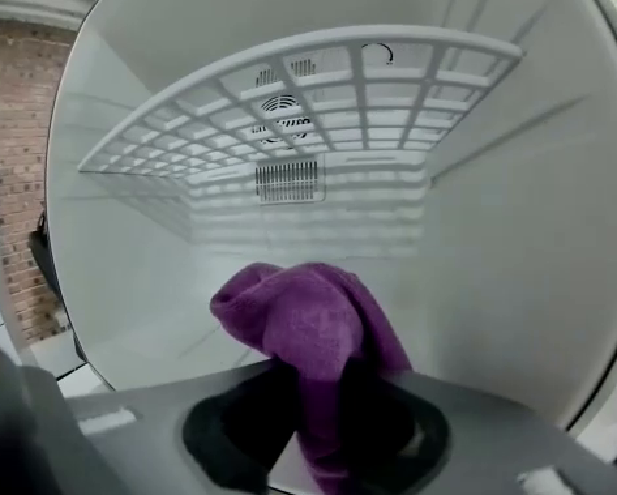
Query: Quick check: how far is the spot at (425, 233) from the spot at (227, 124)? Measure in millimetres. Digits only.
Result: 218
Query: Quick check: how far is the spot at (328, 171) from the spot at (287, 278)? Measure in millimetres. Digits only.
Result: 177
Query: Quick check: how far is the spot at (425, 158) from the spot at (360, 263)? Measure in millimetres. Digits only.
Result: 142
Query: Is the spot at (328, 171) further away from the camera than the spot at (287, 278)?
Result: Yes
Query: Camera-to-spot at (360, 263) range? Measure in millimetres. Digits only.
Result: 233
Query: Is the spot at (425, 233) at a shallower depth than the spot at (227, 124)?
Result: No
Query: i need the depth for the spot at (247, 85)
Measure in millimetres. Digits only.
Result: 243
